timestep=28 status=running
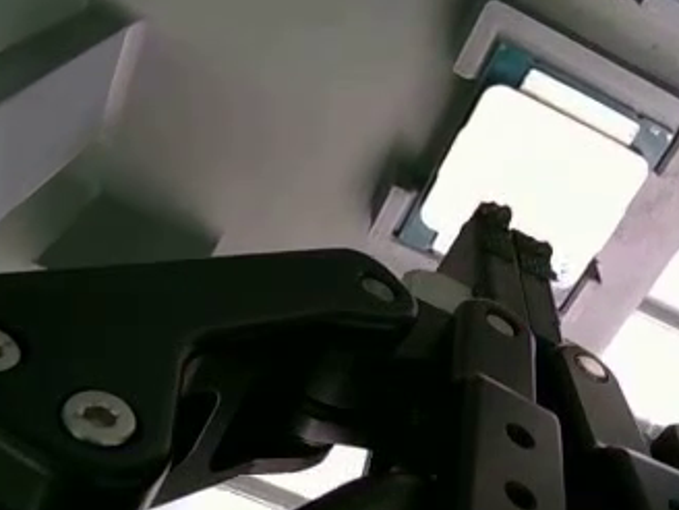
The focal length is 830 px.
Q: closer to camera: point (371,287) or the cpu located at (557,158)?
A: Point (371,287).
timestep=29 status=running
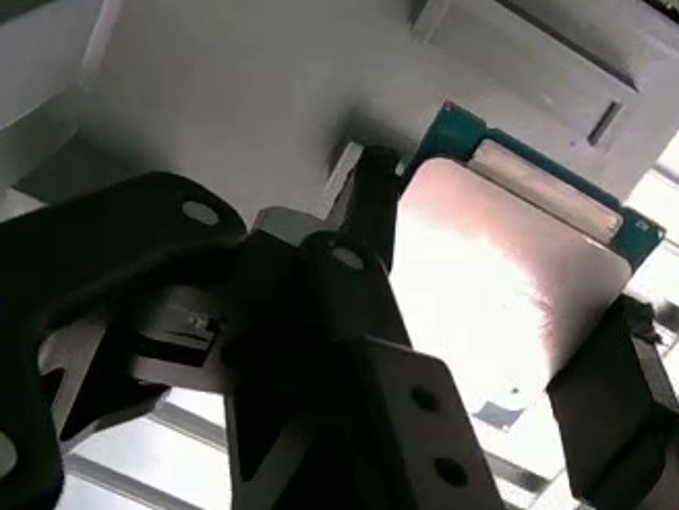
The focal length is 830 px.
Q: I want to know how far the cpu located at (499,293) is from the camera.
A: 5.6 in.
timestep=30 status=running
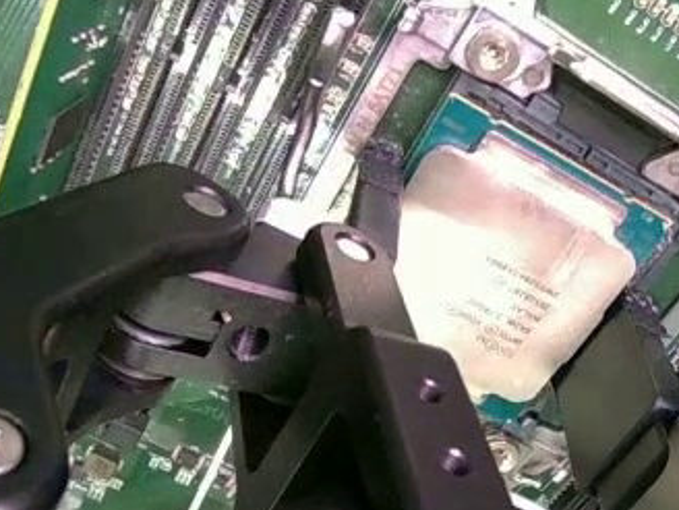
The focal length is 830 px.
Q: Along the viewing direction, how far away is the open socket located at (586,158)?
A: 5.5 in.
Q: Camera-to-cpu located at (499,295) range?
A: 5.7 in.
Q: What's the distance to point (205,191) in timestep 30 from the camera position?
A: 4.3 in.
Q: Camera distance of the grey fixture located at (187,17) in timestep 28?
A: 7.8 in.
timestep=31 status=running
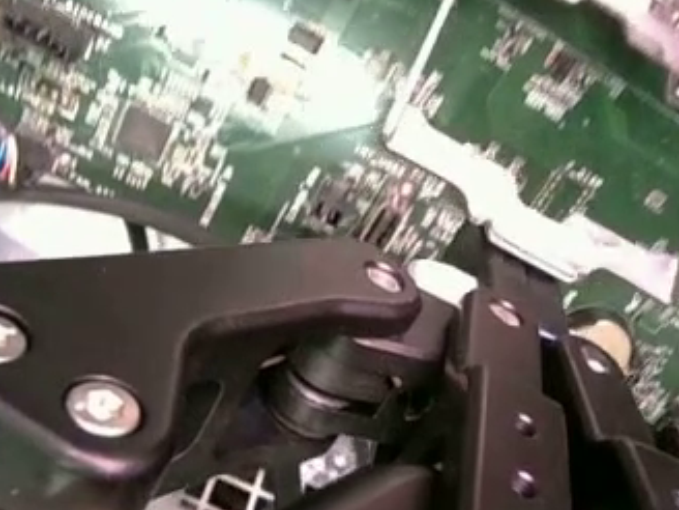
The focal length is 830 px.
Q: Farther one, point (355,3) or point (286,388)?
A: Point (355,3).
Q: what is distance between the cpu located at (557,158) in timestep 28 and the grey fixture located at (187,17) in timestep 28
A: 3.6 in.
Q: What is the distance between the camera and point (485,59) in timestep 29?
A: 7.9 in.
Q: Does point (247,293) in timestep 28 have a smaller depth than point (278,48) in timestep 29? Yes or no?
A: Yes.
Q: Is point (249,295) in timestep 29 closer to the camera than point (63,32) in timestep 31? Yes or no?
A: Yes.
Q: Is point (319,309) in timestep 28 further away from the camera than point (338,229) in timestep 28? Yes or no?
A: No.
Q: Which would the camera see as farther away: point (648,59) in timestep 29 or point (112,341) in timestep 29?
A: Point (648,59) in timestep 29.
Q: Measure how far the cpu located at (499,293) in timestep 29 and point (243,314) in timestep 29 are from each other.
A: 2.0 in.
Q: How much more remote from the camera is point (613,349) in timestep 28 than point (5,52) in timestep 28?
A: 2.6 in.
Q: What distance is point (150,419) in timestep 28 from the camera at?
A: 3.0 in.
